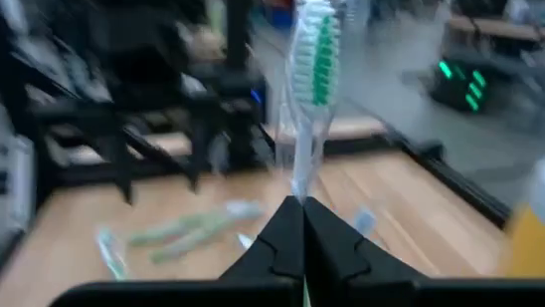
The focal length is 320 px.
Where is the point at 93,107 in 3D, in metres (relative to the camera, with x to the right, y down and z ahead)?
(-0.147, -0.038, 0.264)

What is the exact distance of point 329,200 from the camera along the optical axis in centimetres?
56.9

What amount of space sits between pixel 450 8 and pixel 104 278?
450.5 cm

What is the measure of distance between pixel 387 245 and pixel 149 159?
18.52 inches

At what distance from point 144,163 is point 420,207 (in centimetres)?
52.1

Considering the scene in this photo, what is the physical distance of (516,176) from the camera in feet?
7.523

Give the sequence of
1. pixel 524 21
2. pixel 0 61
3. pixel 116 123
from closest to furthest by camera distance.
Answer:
pixel 116 123 → pixel 0 61 → pixel 524 21

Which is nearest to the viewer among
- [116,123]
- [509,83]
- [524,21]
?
[116,123]

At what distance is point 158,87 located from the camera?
27.7 centimetres

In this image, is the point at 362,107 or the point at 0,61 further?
the point at 362,107

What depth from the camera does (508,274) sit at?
268 mm

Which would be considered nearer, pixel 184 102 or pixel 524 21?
pixel 184 102

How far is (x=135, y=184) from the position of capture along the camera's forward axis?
2.007 feet

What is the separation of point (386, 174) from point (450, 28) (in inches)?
152.39

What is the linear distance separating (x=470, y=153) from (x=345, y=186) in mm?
2473

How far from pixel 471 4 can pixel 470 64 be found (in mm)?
938

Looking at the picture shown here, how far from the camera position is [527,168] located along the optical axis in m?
2.391

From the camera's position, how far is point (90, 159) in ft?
2.155

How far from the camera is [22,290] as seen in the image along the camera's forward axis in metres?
0.400

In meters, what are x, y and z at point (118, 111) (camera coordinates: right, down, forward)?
(-0.129, -0.035, 0.271)

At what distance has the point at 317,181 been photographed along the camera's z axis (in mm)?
621

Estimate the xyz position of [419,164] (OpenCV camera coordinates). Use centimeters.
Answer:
(31.0, 2.4, 67.9)

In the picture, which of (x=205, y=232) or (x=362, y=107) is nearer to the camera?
(x=205, y=232)
